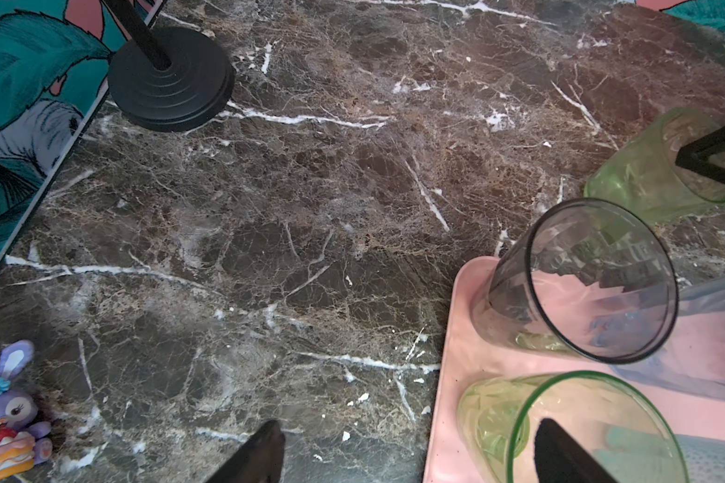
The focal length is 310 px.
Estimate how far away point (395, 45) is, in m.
0.375
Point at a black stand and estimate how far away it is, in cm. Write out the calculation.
Position in the image: (171, 74)
Edge pixels: (123, 112), (171, 27)
Size in the image = sqrt((171 - 123)^2 + (112 - 27)^2) = 98 px
Physical size ≈ 10.3 cm
Distance from the camera = focal length * physical size / size in the image = 310 * 10.3 / 98 = 32.6 cm
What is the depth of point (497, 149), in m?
0.349
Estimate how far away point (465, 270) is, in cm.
30.1
